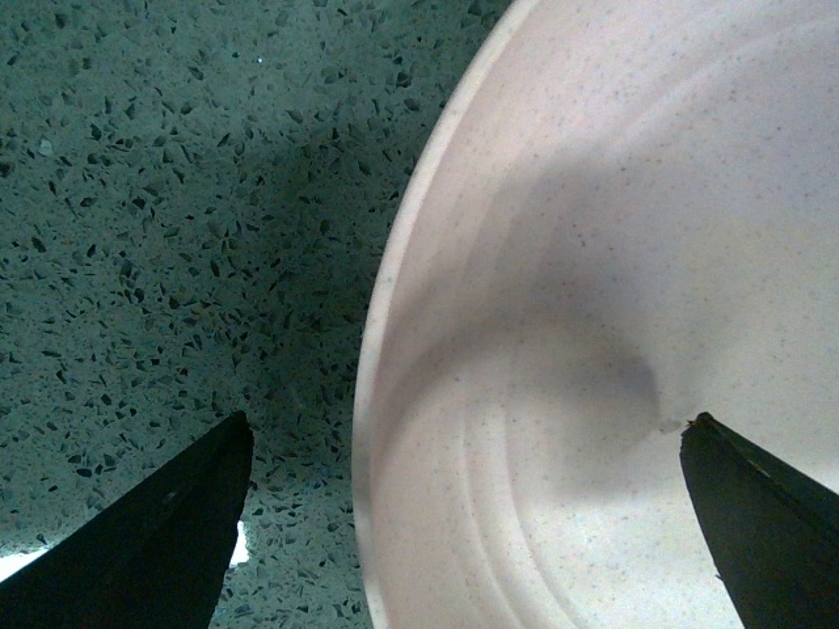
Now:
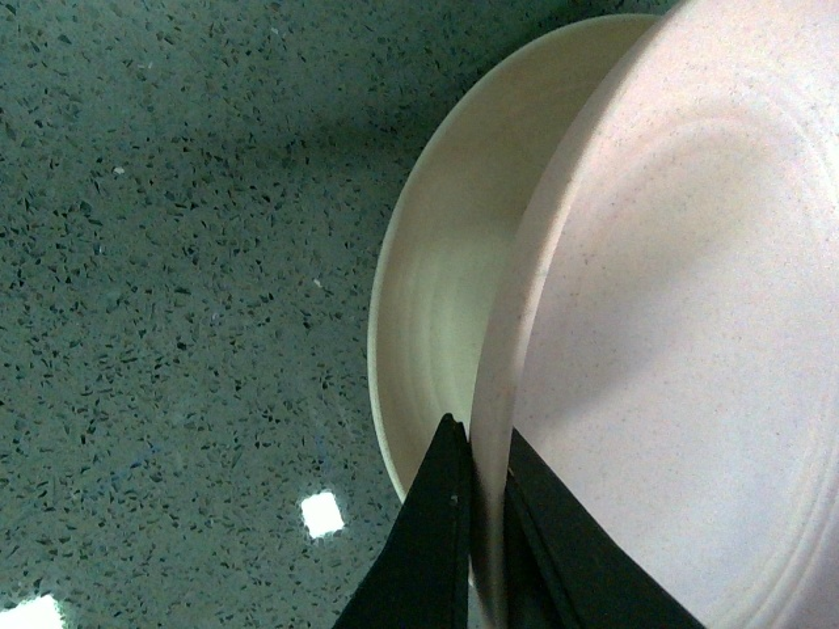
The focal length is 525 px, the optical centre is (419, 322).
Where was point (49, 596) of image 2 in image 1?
out of view
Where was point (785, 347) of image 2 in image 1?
out of view
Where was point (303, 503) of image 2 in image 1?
out of view
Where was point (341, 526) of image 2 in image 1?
out of view
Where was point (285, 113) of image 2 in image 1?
out of view
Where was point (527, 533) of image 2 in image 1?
on the gripper
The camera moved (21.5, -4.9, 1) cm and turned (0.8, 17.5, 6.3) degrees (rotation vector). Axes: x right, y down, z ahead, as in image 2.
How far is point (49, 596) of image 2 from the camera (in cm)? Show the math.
Same point in image 1: out of view, so can't triangulate
Depth ≈ 14.8 cm
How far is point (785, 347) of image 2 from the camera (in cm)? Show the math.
Same point in image 1: out of view, so can't triangulate
Depth ≈ 16.2 cm
